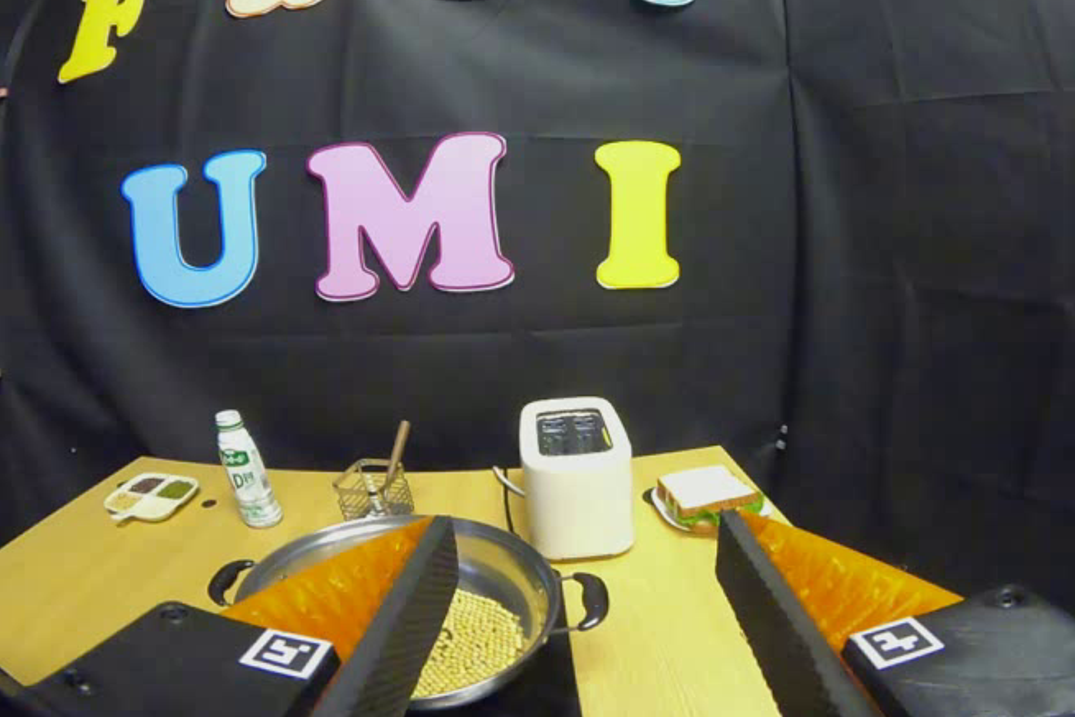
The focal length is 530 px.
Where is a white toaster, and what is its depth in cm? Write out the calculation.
Pixel: (574, 477)
Edges: (522, 483), (634, 474)
Size in the image = √((634 − 522)² + (483 − 474)²) = 112 px
Real size ≈ 12.3 cm
Distance = focal length × real size / size in the image = 530 × 12.3 / 112 = 58.2 cm
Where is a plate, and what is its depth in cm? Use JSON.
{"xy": [661, 512], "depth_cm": 63.6}
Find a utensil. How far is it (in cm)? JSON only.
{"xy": [401, 436], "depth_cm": 69.6}
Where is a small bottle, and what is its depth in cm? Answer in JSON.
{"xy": [244, 471], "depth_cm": 59.4}
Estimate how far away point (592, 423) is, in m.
0.668
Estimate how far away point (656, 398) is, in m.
1.044
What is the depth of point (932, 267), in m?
0.763
